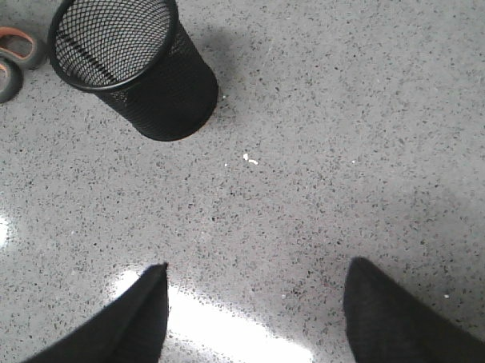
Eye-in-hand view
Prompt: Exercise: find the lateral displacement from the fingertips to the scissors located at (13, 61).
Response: 23.7 centimeters left.

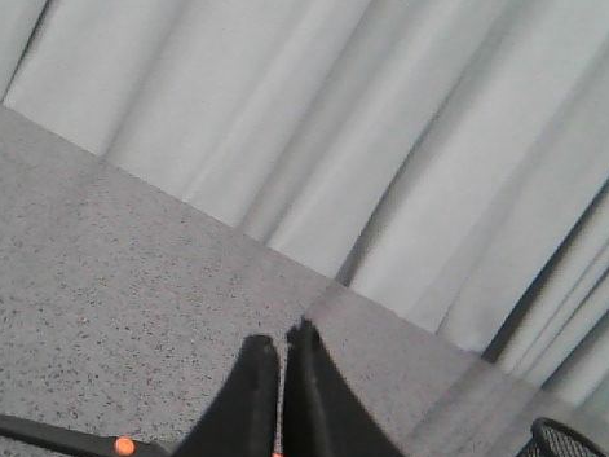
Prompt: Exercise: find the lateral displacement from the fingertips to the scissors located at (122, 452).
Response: 7.5 centimeters left.

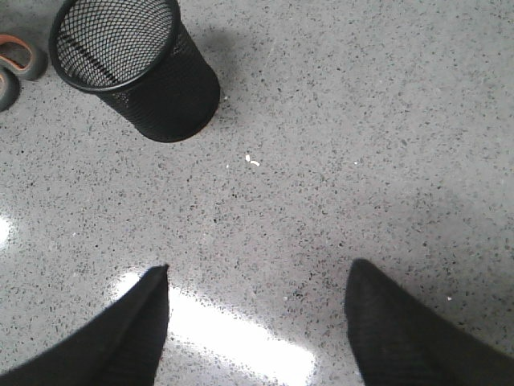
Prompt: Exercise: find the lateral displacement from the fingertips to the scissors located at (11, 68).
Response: 23.5 centimeters left.

